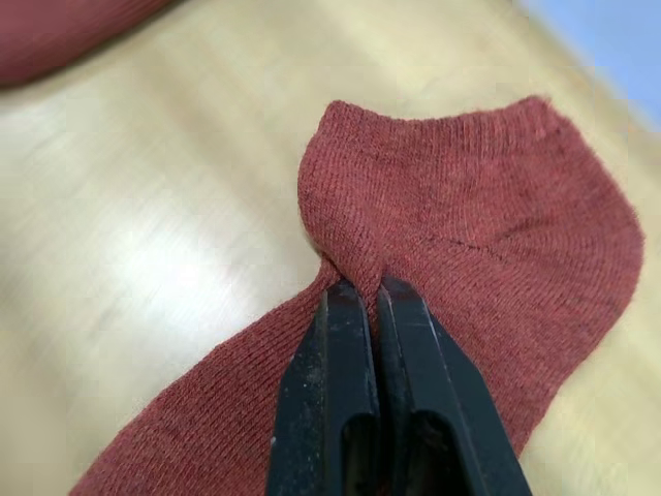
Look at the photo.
### Ranking point (592, 348) and point (26, 37) by distance from the camera, which comes out farther?
Point (26, 37)

### Ranking point (505, 395) and point (153, 158) by distance from the camera, which comes out farther?
Point (153, 158)

### Ranking point (545, 81) and point (193, 293) by distance from the camera, which comes out farther?
Point (545, 81)

### Compute the depth of point (86, 361) in camera coordinates. No need to be exact.
About 10 cm

### Any idea how far point (26, 37) is from point (86, 361)? No need to be exact.
About 10 cm

